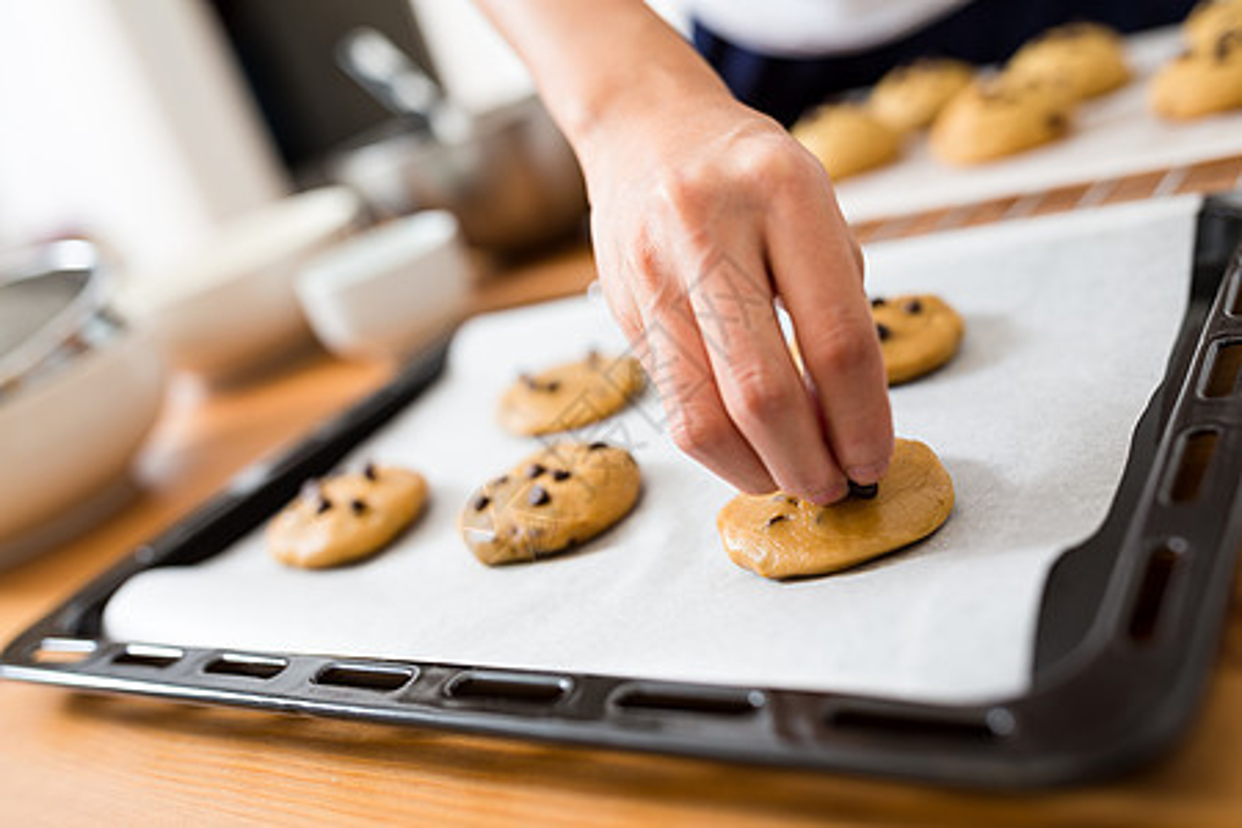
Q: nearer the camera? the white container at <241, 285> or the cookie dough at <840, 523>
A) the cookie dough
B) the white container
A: A)
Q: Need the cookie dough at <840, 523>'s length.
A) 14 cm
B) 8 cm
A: B)
